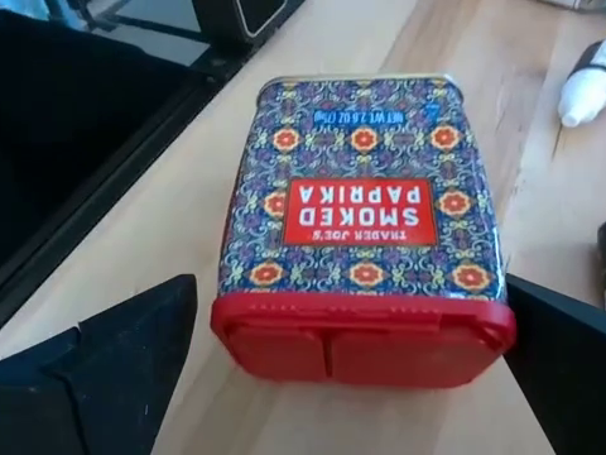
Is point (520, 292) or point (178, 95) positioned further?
point (178, 95)

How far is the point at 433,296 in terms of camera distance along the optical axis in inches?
3.38

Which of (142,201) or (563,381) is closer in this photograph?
(563,381)

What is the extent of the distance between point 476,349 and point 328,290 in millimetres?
35

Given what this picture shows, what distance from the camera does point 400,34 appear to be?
0.215 meters

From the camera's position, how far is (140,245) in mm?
154

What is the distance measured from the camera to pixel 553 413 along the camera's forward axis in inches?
3.25

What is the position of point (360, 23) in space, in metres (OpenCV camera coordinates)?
(0.032, -0.112, 0.225)

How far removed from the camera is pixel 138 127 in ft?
0.631

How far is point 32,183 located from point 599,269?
0.725 ft

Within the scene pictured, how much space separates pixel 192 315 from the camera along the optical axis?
4.16 inches

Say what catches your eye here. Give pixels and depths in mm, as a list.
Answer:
- red-lidded patterned paprika tin [361,228]: 98 mm

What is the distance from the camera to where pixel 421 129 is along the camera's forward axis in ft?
0.375

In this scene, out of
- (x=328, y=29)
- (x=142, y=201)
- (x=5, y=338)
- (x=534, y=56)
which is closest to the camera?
(x=5, y=338)

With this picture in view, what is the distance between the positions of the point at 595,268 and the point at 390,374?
81mm

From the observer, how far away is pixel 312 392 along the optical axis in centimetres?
11.8

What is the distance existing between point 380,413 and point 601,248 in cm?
8.5

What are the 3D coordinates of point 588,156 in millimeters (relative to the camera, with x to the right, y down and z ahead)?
(112, -28, 158)
